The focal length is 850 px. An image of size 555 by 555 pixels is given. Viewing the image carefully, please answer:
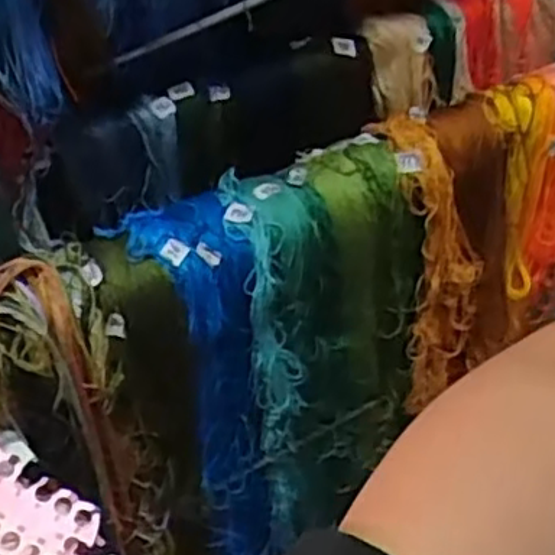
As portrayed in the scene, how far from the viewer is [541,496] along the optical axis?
30.1 cm

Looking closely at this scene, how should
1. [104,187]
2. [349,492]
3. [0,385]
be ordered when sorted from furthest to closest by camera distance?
[349,492] > [104,187] > [0,385]

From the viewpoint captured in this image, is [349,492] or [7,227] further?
[349,492]

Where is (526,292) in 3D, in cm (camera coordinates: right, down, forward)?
(26.5, 1.6, 94.0)

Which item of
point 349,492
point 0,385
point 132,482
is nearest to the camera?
point 0,385

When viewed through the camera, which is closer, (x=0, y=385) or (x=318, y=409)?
(x=0, y=385)

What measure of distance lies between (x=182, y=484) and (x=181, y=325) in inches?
6.20

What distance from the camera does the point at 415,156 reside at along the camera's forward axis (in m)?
0.789

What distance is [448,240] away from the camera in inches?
32.34

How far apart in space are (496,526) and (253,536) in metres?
0.616

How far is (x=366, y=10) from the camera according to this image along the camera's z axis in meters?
0.969

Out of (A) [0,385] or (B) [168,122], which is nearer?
(A) [0,385]

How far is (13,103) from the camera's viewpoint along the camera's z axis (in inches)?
28.60

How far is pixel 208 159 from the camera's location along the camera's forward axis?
2.863 ft

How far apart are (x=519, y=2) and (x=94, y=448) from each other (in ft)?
2.358

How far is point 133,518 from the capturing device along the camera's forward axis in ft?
2.414

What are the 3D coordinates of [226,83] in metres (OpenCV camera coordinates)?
(-0.053, -0.200, 0.867)

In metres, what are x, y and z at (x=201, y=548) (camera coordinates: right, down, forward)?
(-0.074, 0.259, 0.815)

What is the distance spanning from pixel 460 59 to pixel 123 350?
55.3cm

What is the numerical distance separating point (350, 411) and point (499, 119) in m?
0.322

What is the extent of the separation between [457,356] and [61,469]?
0.444 m

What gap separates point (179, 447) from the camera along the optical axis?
0.742 metres

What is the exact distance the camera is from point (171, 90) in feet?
2.737
